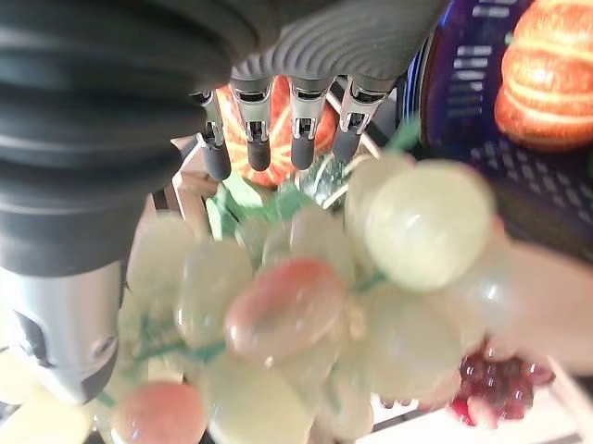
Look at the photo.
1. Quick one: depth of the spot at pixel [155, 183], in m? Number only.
0.06
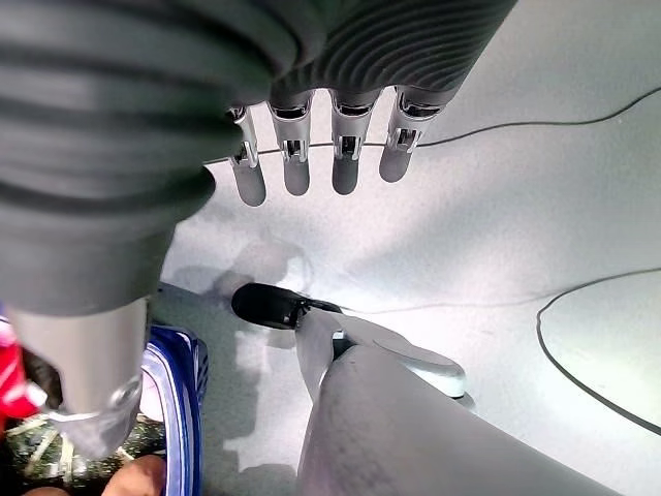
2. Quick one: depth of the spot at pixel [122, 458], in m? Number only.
0.40
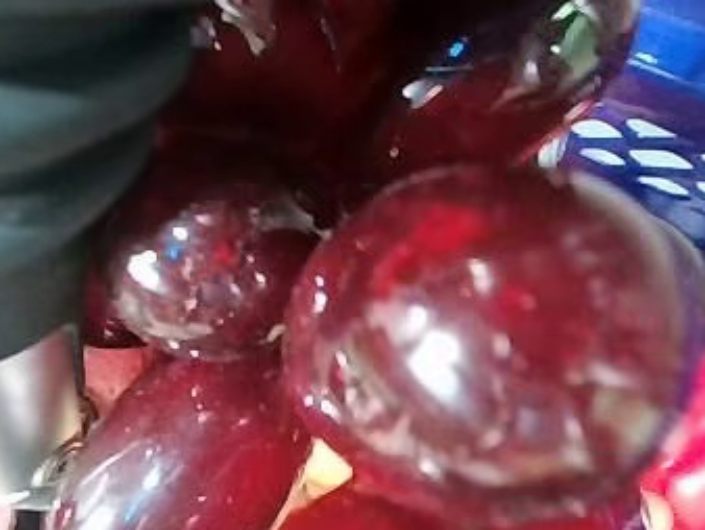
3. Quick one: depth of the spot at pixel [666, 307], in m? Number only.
0.06
